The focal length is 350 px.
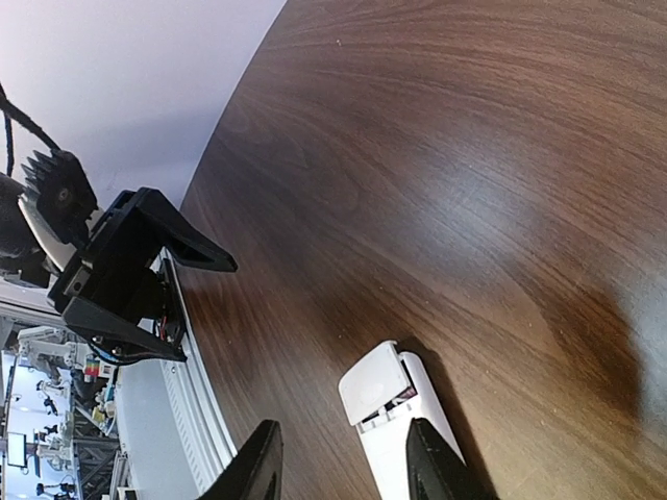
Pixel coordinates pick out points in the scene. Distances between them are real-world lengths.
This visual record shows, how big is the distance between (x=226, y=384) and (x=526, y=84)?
1.256 feet

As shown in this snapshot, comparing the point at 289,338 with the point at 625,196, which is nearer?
the point at 625,196

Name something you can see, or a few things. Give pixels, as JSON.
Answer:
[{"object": "remote", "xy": [402, 438]}]

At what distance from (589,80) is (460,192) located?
4.18 inches

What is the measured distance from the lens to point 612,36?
0.454ft

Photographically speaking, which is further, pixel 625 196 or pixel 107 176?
pixel 107 176

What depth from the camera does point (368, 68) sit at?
29.9 centimetres

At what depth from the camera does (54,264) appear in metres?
0.203

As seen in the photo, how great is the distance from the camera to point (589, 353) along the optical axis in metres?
0.129

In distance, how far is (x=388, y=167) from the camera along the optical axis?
0.826ft

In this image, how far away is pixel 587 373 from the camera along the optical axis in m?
0.127

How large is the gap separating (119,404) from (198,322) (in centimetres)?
59.1

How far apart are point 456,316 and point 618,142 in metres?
0.130

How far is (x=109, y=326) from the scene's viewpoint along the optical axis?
0.169 m

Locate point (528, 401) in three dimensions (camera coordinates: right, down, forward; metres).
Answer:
(0.093, 0.075, 0.144)

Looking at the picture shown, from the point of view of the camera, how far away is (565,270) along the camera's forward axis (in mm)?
147

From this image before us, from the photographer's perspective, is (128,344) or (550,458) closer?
(550,458)

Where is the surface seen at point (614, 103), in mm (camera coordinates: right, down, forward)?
(147, -77, 137)
